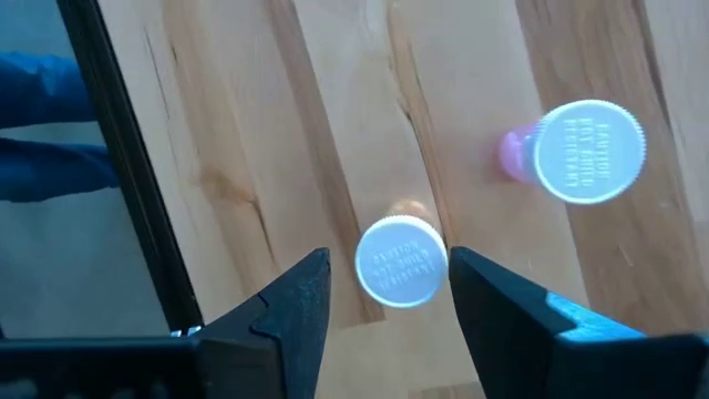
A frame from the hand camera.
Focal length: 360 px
the point at column 608, row 288 / the magenta bottle seen at column 587, row 153 distance: 9.7 centimeters
nearer of the magenta bottle seen at column 587, row 153 and the point at column 123, row 60: the magenta bottle seen at column 587, row 153
the point at column 308, row 269 distance to camera: 8.7 centimeters
the point at column 454, row 166 or the white cap seen at column 401, row 261 in front: the white cap seen at column 401, row 261
